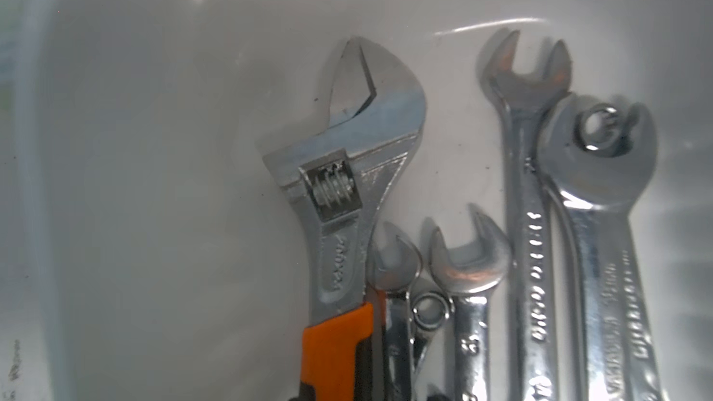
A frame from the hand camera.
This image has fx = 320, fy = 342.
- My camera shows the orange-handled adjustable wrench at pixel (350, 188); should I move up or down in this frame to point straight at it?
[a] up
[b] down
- a
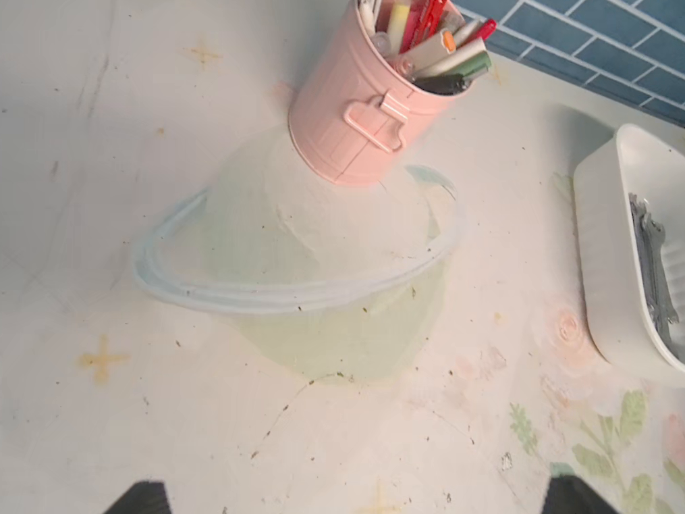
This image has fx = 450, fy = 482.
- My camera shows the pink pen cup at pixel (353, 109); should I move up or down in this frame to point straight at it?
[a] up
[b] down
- a
